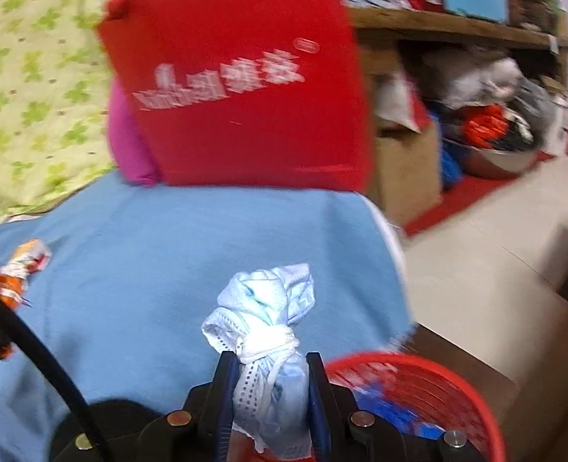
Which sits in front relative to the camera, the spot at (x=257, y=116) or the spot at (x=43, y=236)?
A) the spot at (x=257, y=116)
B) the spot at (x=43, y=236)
A) the spot at (x=257, y=116)
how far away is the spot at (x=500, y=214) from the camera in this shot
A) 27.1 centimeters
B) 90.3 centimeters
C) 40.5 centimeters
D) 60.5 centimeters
B) 90.3 centimeters
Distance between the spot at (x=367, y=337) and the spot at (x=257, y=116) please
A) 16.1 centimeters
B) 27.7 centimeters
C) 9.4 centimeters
B) 27.7 centimeters
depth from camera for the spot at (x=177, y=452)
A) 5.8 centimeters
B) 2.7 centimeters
A) 5.8 centimeters
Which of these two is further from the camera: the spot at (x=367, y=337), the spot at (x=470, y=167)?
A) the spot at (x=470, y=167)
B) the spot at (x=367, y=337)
A) the spot at (x=470, y=167)
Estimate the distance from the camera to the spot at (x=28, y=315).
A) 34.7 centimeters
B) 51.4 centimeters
A) 34.7 centimeters
